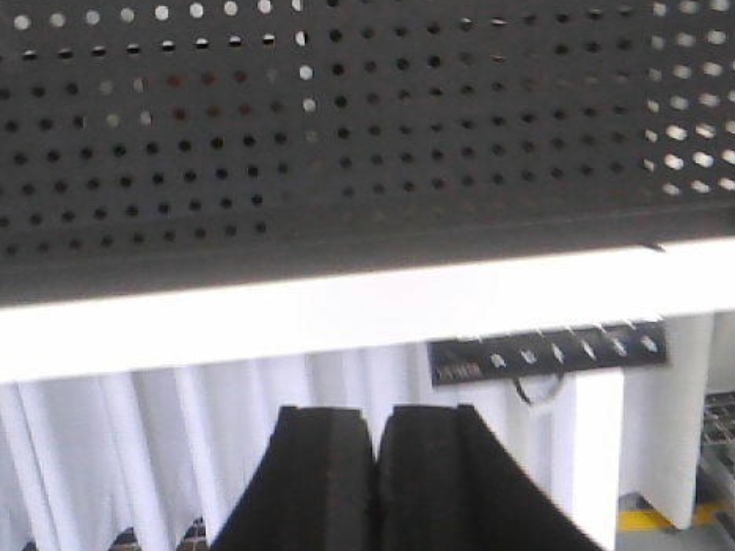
**Question:** Distance of the surface at column 443, row 5 from the lens? (in inches) Tell me briefly.
**Answer:** The camera is 14.6 inches from the surface at column 443, row 5.

**Question:** Give the depth of the surface at column 647, row 288 relative to the camera. (in inches) Tell me briefly.
**Answer:** Close to 16.3 inches.

**Question:** Distance, the surface at column 178, row 393 to the surface at column 220, row 550? (in inches) Tell me briefly.
**Answer:** About 46.5 inches.

**Question:** Give the depth of the surface at column 253, row 413 relative to the camera. (in inches) Tell me briefly.
**Answer:** Close to 50.9 inches.

**Question:** Find the distance between the surface at column 432, row 267 and the camera. (in inches) Tell me briefly.
**Answer:** Maybe 16.8 inches.

